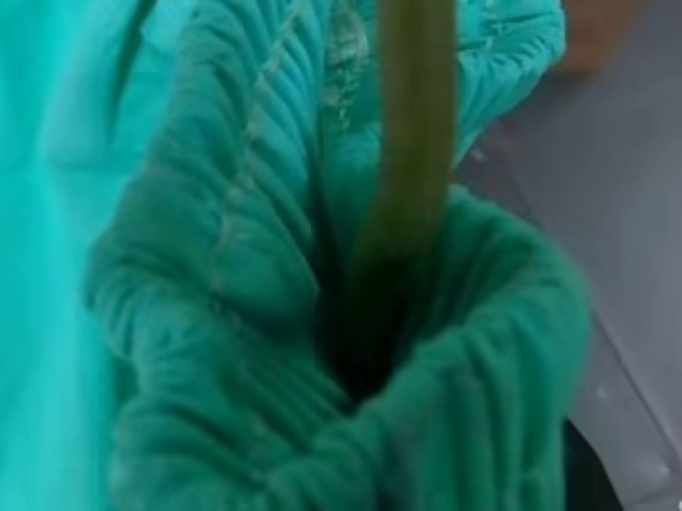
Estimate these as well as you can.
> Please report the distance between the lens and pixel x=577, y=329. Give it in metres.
Depth: 0.065 m.
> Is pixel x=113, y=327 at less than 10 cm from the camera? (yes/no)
Yes.
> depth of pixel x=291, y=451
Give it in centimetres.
Around 6.4 cm.
